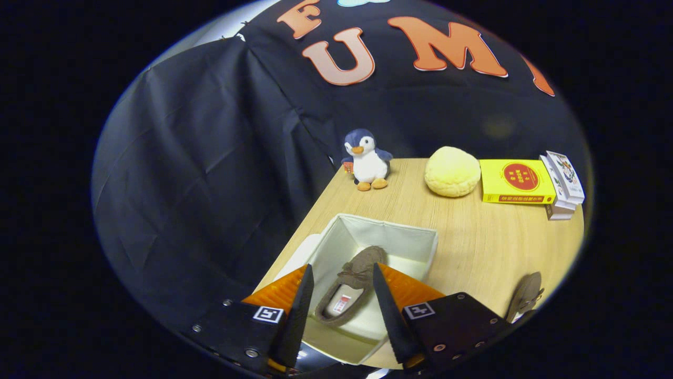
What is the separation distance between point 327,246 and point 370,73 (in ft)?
2.218

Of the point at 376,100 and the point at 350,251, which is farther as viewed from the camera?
the point at 376,100

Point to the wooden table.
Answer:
(484,252)

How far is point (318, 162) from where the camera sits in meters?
0.950

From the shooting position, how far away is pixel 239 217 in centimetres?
68.5

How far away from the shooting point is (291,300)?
0.086m

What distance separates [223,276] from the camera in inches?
23.42

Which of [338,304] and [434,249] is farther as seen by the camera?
[338,304]

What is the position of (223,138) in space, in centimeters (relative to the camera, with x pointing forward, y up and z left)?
(58.4, 29.1, 51.6)

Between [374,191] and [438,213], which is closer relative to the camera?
[438,213]

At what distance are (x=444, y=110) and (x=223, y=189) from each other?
3.109ft

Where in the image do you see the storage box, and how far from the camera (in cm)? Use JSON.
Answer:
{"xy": [408, 242], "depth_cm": 27.6}

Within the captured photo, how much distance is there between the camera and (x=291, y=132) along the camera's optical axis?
2.593 feet

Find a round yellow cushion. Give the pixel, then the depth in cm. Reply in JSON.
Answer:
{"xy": [451, 171], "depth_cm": 37.1}

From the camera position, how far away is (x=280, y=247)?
0.866m

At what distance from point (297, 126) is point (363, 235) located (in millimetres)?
730

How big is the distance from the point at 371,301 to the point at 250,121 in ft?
3.009

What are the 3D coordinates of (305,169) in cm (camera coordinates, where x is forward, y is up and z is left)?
(92.6, 17.2, 19.9)

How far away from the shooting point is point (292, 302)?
8.5 cm

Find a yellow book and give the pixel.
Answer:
(517,181)

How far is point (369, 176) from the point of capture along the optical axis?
1.812 feet

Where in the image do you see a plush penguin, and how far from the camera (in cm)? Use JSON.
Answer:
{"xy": [366, 160], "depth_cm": 53.0}
